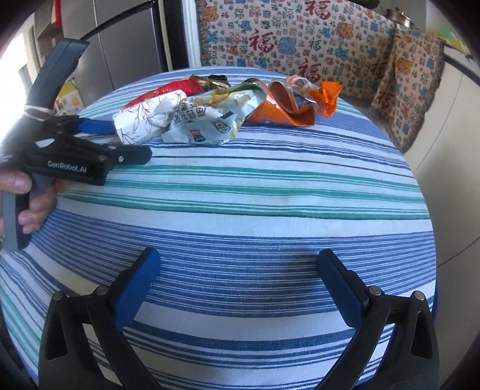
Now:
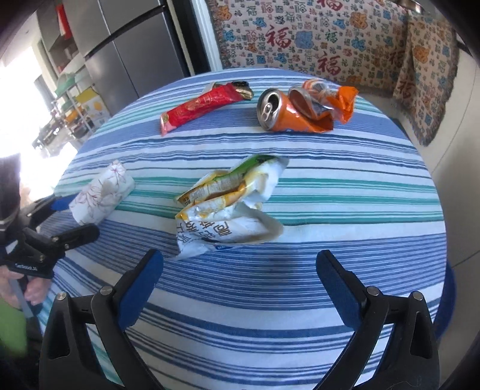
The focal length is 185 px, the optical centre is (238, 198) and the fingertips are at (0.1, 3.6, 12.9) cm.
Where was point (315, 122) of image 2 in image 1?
[295, 116]
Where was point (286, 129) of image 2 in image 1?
[265, 120]
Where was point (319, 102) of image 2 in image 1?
[301, 95]
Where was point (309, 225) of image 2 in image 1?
[291, 218]
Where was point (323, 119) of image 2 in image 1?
[304, 113]
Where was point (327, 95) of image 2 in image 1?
[309, 89]
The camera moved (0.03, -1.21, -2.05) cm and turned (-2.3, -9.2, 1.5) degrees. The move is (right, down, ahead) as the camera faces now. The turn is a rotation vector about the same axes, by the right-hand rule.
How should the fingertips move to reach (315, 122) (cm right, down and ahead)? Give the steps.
In image 1: (295, 116)
Lens distortion: significant, but it mostly cancels in the depth
With the camera's turn undone = (295, 116) rotated by (2.3, 9.2, -1.5) degrees = (329, 99)
Parallax in y = 99 - 122 = -23 px
Pixels from centre = 99 - 198 = -99 px
Depth = (focal length * move down - pixels from centre * move ahead) / parallax = (185 * (-1.21) - (-99) * (-2.05)) / (-23) = (-223.85 - 202.95) / (-23) = -426.8 / (-23) = 18.6 cm
Right of the camera: about 8.8 cm
Down from the camera: about -8.8 cm
From the fingertips = (right, down, depth) - fingertips = (8.8, -8.8, 18.6) - (0.1, 3.6, 12.9) = (8.7, -12.4, 5.7) cm
Would closing now pinch that exact spot? no
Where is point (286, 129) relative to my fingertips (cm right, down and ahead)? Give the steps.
In image 1: (265, 120)
Lens distortion: small
With the camera's turn undone = (265, 120) rotated by (2.3, 9.2, -1.5) degrees = (295, 107)
Parallax in y = 107 - 129 = -22 px
Pixels from centre = 107 - 198 = -91 px
Depth = (focal length * move down - pixels from centre * move ahead) / parallax = (185 * (-1.21) - (-91) * (-2.05)) / (-22) = (-223.85 - 186.55) / (-22) = -410.4 / (-22) = 18.7 cm
Right of the camera: about 5.3 cm
Down from the camera: about -7.6 cm
From the fingertips = (right, down, depth) - fingertips = (5.3, -7.6, 18.7) - (0.1, 3.6, 12.9) = (5.2, -11.2, 5.8) cm
Would closing now pinch that exact spot? no
